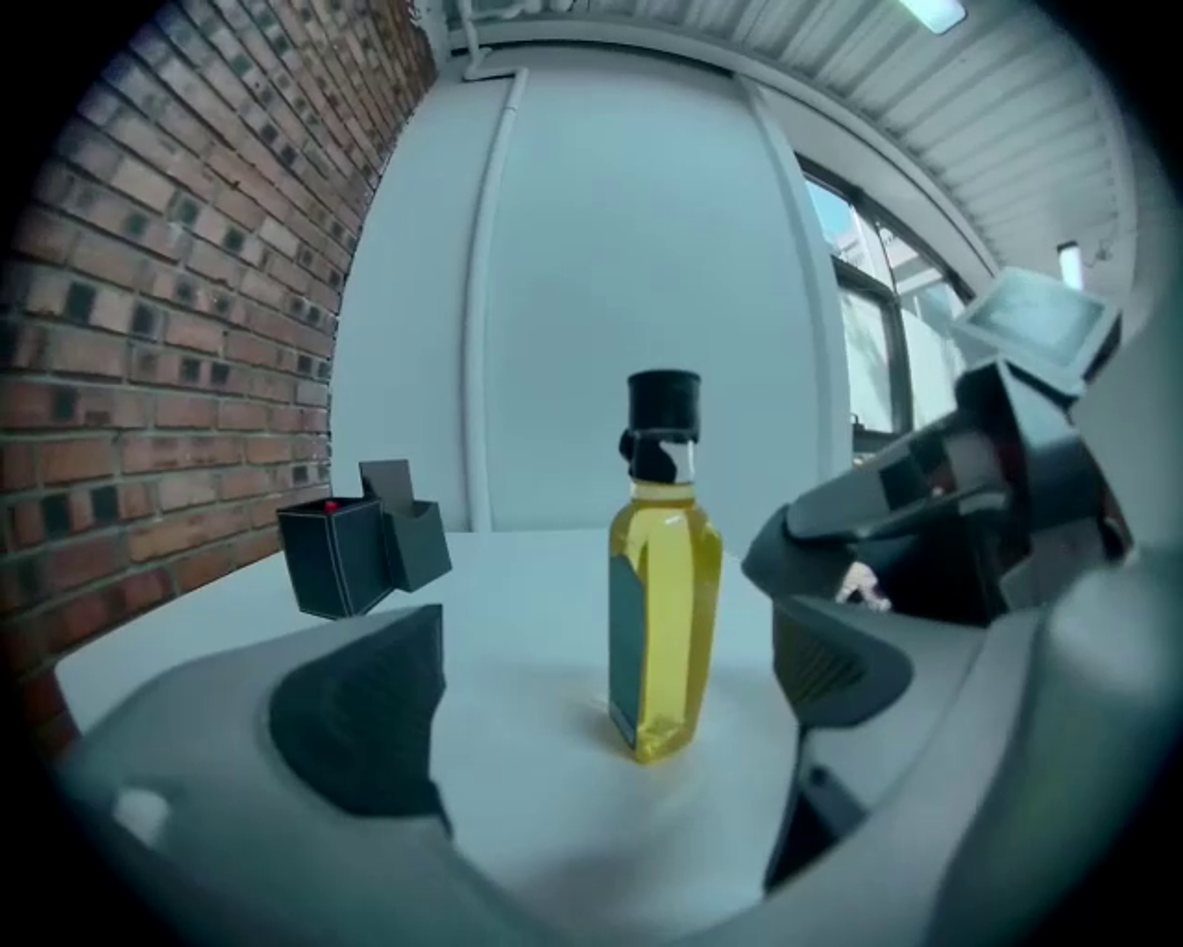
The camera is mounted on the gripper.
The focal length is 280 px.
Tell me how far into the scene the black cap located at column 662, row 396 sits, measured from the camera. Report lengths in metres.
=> 0.110 m
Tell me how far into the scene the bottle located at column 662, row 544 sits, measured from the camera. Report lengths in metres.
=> 0.106 m
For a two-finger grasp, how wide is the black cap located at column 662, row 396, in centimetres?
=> 2.8 cm
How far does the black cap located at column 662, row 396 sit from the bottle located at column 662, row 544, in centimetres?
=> 6.0 cm
